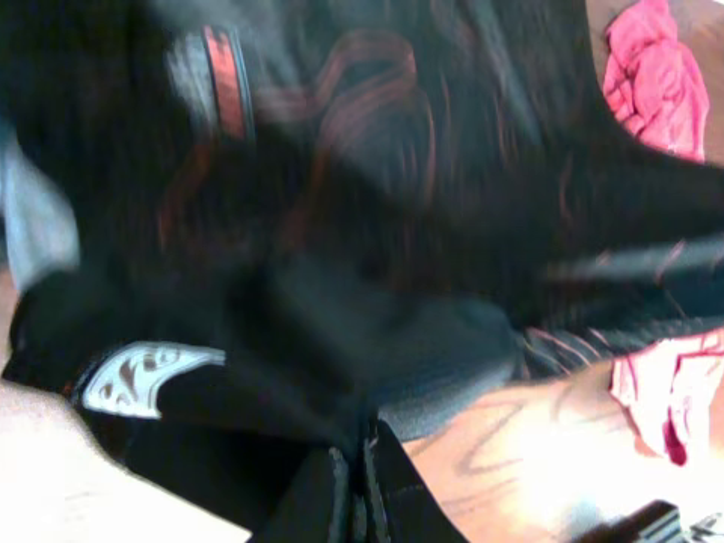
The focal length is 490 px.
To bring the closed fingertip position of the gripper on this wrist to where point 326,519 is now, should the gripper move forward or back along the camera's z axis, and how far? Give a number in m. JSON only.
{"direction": "back", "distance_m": 0.036}

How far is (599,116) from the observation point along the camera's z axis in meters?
0.596

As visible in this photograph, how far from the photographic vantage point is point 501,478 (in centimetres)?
51.6

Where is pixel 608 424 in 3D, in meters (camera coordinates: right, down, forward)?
(0.310, 0.192, 0.614)

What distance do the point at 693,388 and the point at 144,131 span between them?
77.7 cm

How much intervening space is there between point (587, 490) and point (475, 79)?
1.624 ft

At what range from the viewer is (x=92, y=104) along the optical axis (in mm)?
320

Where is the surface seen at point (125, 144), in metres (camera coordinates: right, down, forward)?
(-0.158, -0.085, 0.325)

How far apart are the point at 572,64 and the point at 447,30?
0.189 metres

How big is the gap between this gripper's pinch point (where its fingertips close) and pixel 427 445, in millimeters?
399

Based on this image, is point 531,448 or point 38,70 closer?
point 38,70

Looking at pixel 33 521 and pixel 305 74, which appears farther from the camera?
pixel 305 74

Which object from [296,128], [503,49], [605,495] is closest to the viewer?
[296,128]

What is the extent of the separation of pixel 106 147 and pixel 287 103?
0.475ft

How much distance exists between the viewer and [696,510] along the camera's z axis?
0.717 metres

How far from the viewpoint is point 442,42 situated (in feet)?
1.586

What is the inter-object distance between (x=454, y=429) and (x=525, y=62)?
40.1 centimetres

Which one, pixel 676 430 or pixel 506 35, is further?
pixel 676 430

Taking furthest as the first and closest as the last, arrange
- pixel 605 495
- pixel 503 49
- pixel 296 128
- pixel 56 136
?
pixel 605 495
pixel 503 49
pixel 296 128
pixel 56 136

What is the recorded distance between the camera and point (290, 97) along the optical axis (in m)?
0.400

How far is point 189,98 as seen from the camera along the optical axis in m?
0.355

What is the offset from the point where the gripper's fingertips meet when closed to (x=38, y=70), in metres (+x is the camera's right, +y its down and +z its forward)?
(-0.206, -0.163, 0.214)

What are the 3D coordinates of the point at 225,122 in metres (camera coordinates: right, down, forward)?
(-0.103, -0.112, 0.367)

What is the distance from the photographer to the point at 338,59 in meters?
0.426

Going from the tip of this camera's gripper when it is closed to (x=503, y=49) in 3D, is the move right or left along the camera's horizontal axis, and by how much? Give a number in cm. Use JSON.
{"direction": "right", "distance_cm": 15.1}

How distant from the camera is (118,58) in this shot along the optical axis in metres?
0.335

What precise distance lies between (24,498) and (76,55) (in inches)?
11.37
